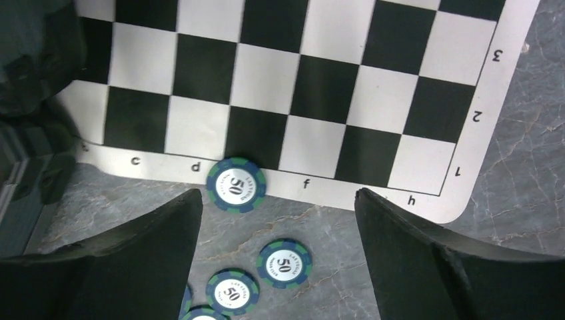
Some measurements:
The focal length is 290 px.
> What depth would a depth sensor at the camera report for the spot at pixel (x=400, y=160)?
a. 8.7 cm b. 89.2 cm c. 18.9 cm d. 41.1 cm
c.
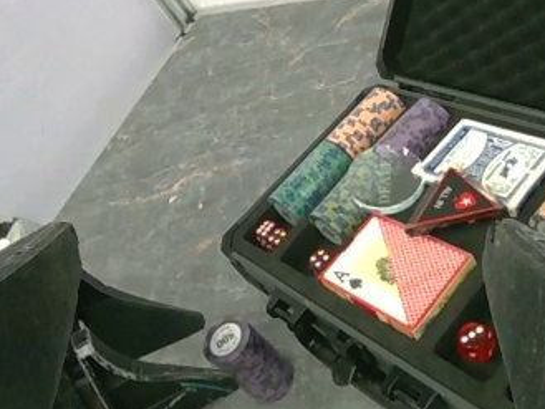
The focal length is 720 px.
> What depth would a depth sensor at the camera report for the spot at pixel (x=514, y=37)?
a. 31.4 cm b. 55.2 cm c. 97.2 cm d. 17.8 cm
b.
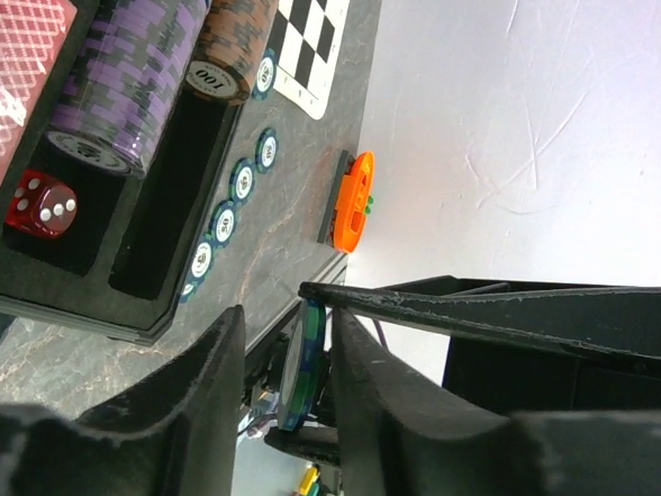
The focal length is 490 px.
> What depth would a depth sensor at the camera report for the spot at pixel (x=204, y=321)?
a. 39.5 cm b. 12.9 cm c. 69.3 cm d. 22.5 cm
a.
